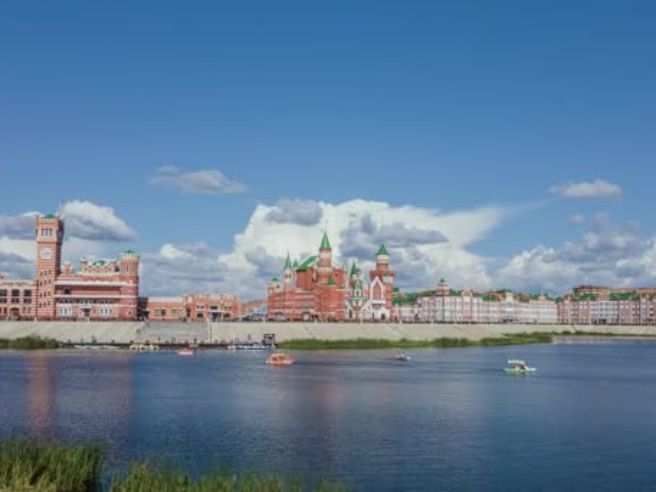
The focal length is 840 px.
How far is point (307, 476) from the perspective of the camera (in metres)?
35.9

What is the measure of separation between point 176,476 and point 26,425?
2123 cm

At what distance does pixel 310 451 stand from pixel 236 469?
6.15 meters

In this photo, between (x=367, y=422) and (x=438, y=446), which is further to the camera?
(x=367, y=422)

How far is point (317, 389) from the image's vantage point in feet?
228

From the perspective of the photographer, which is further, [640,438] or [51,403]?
[51,403]

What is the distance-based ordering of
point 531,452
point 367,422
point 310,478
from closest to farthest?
point 310,478
point 531,452
point 367,422

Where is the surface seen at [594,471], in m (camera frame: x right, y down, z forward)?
(12.38, 10.45, 38.83)

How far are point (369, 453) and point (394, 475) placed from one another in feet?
15.3

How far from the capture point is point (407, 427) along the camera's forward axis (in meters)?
49.5

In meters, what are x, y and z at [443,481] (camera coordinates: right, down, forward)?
(4.99, 10.14, 36.14)

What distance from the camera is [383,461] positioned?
39.9m

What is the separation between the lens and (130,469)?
32472 mm

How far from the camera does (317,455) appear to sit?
134ft

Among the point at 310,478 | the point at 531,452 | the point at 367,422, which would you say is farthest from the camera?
the point at 367,422

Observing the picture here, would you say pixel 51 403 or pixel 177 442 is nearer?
pixel 177 442

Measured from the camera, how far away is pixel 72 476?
105 feet

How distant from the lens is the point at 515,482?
3627 centimetres

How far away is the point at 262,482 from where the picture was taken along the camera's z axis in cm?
2969

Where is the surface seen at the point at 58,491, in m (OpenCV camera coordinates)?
(-9.89, 9.00, 30.87)

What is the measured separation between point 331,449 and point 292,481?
8.74m

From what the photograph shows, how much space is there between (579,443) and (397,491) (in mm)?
15725

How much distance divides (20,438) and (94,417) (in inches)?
607
